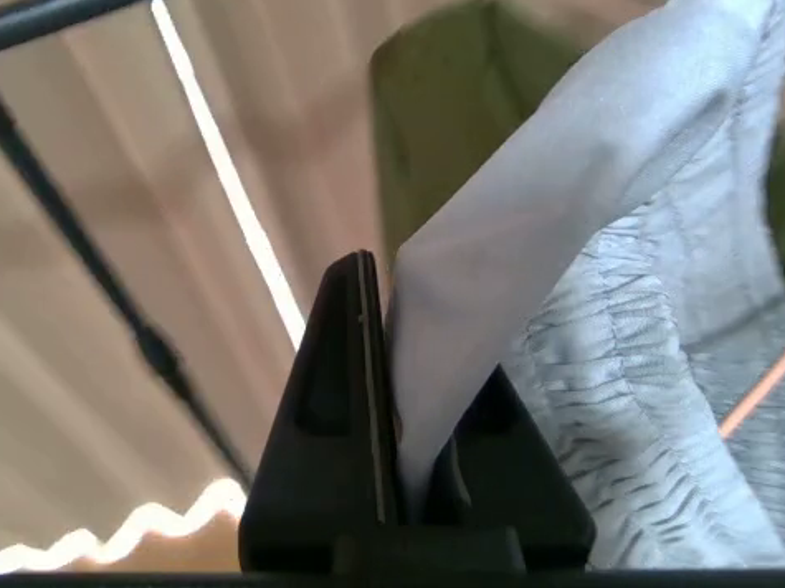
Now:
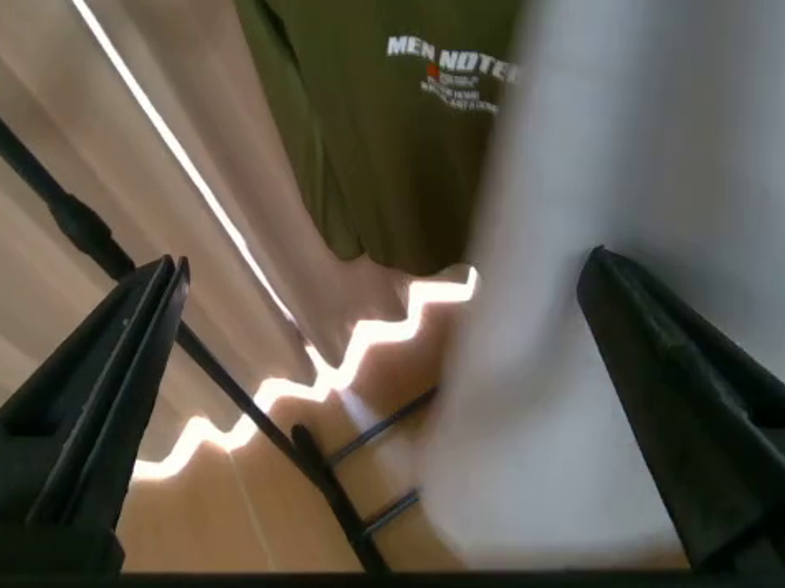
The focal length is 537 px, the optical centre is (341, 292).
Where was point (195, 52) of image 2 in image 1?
[298, 169]
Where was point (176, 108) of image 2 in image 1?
[268, 212]
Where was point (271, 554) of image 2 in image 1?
out of view
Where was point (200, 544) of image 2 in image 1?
out of view
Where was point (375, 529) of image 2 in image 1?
out of view
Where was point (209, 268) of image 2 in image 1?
[263, 351]
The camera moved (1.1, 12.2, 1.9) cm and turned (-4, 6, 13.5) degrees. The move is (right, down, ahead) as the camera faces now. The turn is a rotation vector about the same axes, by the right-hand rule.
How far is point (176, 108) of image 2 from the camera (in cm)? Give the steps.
In image 1: (268, 212)
Lens distortion: small
With the camera's turn undone = (268, 212) rotated by (4, -6, -13.5) degrees = (187, 198)
Shift in y = 198 - 108 = 90 px
Pixels from centre = 198 - 292 = -94 px
Depth = (focal length * move down - pixels from centre * move ahead) / shift = (537 * 12.2 - (-94) * 1.9) / 90 = (6551.4 - (-178.6)) / 90 = 6730 / 90 = 74.8 cm
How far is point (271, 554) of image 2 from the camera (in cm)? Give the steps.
In image 1: out of view, so can't triangulate
Estimated depth ~ 105.2 cm
